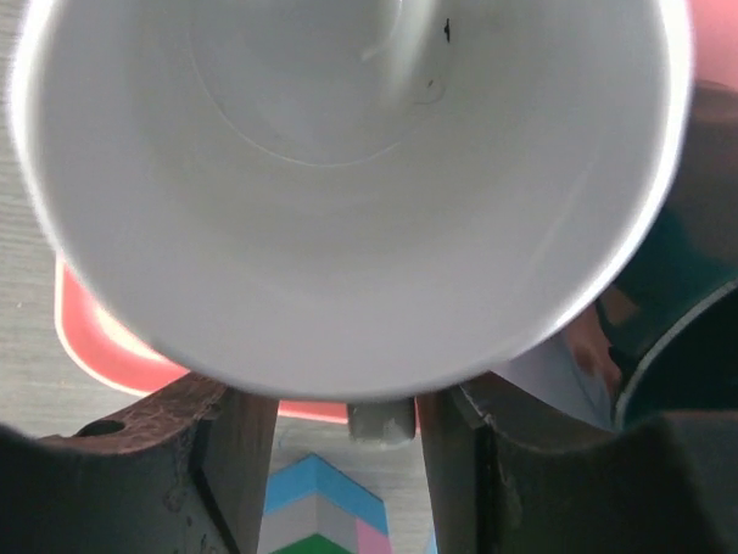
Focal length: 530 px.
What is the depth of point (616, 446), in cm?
4.0
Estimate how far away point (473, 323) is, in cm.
8.6
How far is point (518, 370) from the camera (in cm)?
16.6
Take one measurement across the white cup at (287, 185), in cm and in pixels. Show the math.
Real span ~ 8.7 cm
Edge pixels: (28, 185), (667, 185)
Apparent span = 667 - 28 = 639 px
